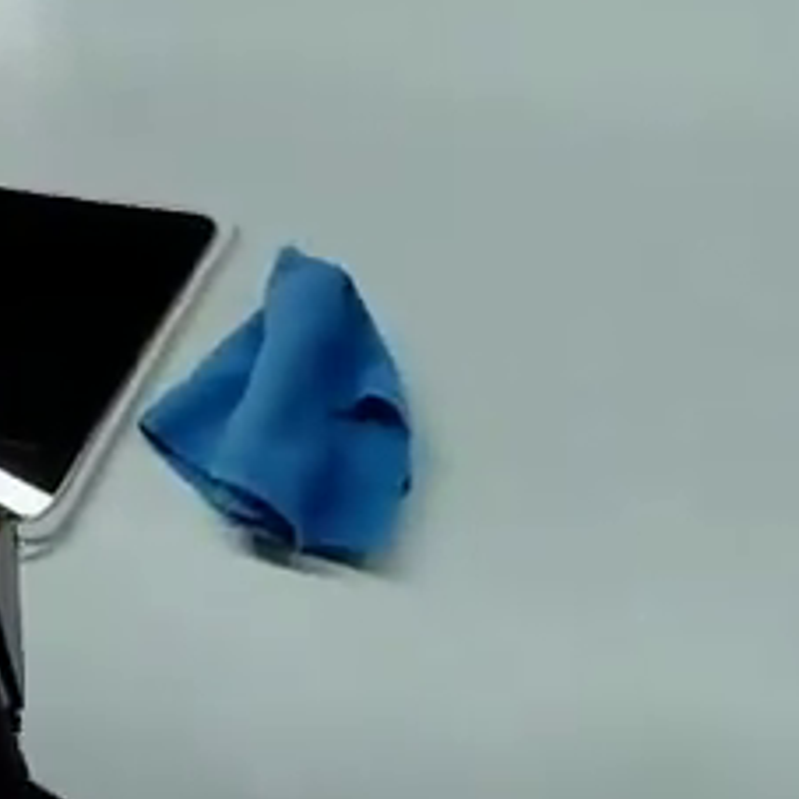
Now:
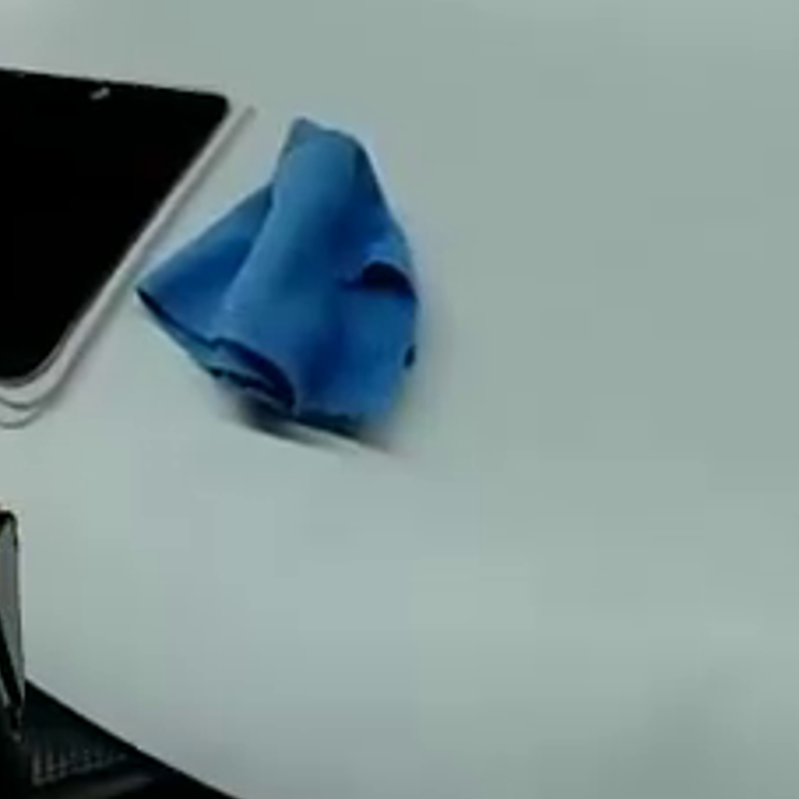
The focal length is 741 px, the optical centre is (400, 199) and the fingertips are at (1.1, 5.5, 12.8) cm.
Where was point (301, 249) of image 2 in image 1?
[294, 385]
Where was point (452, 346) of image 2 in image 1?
[447, 473]
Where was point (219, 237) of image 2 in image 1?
[215, 371]
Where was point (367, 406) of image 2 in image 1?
[366, 536]
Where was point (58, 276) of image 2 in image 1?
[63, 400]
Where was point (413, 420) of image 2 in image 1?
[411, 548]
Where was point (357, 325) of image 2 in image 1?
[352, 455]
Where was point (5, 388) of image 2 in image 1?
[17, 522]
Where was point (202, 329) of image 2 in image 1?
[204, 465]
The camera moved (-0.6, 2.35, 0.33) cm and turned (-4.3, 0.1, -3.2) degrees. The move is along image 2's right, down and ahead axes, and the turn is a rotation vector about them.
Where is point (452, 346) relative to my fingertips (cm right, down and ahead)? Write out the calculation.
Same point in image 1: (447, 473)
Lens distortion: too large to triangulate
Estimated depth ≈ 22.5 cm
Right of the camera = (x − centre x) × depth / focal length = (452 − 400) × 22.5 / 741 = 1.6 cm
Down from the camera = (y − centre y) × depth / focal length = (346 − 199) × 22.5 / 741 = 4.5 cm
From the fingertips = (right, down, depth) − fingertips = (1.6, 4.5, 22.5) − (1.1, 5.5, 12.8) = (0.5, -1.0, 9.7) cm
Between the fingers? no
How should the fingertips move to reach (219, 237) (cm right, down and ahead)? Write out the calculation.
Same point in image 1: (215, 371)
Lens distortion: too large to triangulate
Estimated depth ≈ 24.9 cm
Right of the camera = (x − centre x) × depth / focal length = (219 − 400) × 24.9 / 741 = -6.1 cm
Down from the camera = (y − centre y) × depth / focal length = (237 − 199) × 24.9 / 741 = 1.3 cm
From the fingertips = (right, down, depth) − fingertips = (-6.1, 1.3, 24.9) − (1.1, 5.5, 12.8) = (-7.2, -4.2, 12.1) cm
Between the fingers? no
